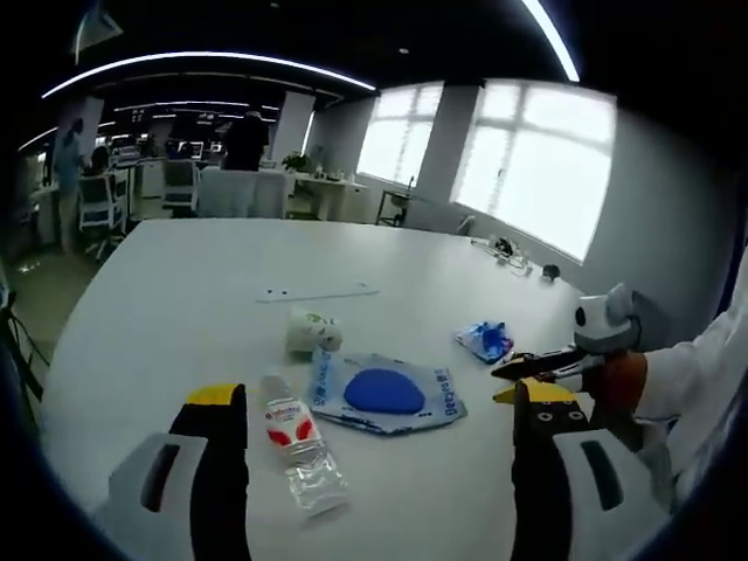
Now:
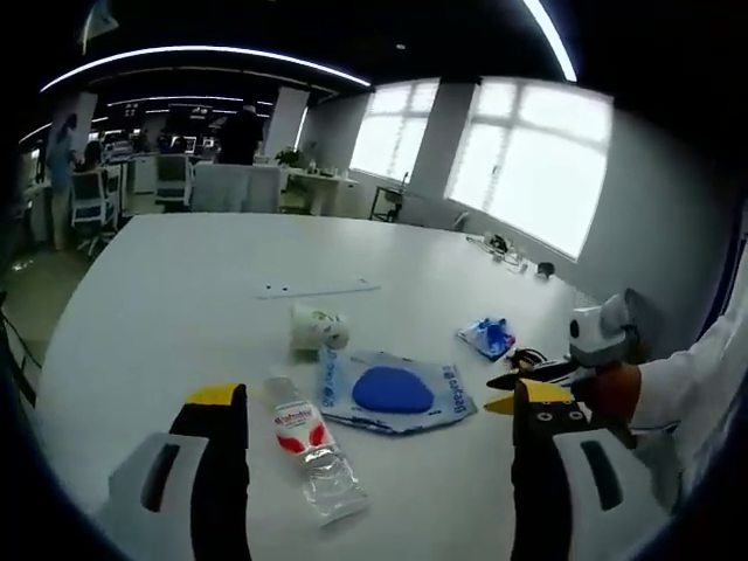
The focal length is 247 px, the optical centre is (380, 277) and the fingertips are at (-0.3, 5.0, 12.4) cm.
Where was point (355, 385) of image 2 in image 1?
[347, 386]
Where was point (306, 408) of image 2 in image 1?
[296, 405]
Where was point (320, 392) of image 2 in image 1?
[313, 391]
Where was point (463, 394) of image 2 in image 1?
[454, 397]
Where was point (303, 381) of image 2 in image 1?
[296, 380]
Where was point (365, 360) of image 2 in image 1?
[358, 362]
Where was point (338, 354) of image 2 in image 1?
[332, 356]
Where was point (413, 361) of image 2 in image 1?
[405, 363]
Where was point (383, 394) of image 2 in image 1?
[375, 395]
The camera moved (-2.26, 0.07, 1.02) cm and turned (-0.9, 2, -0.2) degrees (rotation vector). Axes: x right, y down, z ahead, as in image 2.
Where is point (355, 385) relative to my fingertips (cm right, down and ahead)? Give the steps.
In image 1: (347, 386)
Lens distortion: small
With the camera's turn undone = (347, 386) rotated by (0.9, -2, 0.2) degrees = (338, 382)
Parallax in x = 338 − 355 = -17 px
Pixels from centre = 338 − 380 = -42 px
Depth = (focal length × move right − pixels from centre × move ahead) ÷ parallax = (247 × (-2.26) − (-42) × 1.02) ÷ (-17) = (-558.22 − (-42.84)) ÷ (-17) = -515.38 ÷ (-17) = 30.3 cm
Right of the camera ≈ -3.4 cm
Down from the camera ≈ 14.4 cm
Offset = (right, down, depth) − fingertips = (-3.4, 14.4, 30.3) − (-0.3, 5.0, 12.4) = (-3.1, 9.4, 17.9) cm
Would closing now pinch that exact spot? no
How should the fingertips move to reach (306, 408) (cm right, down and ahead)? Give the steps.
In image 1: (296, 405)
Lens distortion: too large to triangulate
Depth ≈ 20.3 cm
Right of the camera ≈ -7.0 cm
Down from the camera ≈ 12.5 cm
Offset = (right, down, depth) − fingertips = (-7.0, 12.5, 20.3) − (-0.3, 5.0, 12.4) = (-6.7, 7.5, 7.9) cm
Would closing now pinch that exact spot? no
